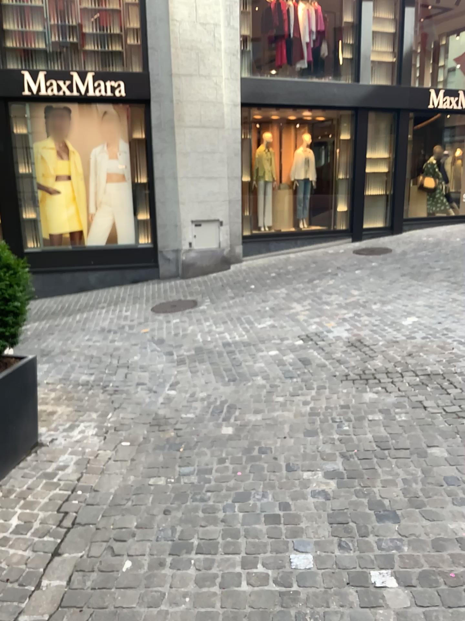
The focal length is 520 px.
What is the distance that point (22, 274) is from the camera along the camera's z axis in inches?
118

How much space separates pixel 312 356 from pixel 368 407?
127cm

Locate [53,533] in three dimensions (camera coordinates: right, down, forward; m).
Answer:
(-0.85, 1.09, 2.45)

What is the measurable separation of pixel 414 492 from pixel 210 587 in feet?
3.69

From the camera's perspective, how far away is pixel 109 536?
2426 millimetres

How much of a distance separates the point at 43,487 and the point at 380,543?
177 cm

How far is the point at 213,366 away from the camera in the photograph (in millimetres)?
4871

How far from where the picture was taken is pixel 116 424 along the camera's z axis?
3.69m

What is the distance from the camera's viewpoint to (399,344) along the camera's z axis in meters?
4.91

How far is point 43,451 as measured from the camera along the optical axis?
323 cm

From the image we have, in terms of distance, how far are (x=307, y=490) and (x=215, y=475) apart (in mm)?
534

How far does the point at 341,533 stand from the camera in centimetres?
228

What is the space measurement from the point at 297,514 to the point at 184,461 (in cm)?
88

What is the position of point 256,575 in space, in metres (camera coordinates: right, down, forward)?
(0.10, 1.09, 2.08)

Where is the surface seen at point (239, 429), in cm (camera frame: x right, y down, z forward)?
(6, 84, 348)

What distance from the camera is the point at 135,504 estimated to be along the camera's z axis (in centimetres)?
267

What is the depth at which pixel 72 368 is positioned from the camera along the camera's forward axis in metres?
4.84
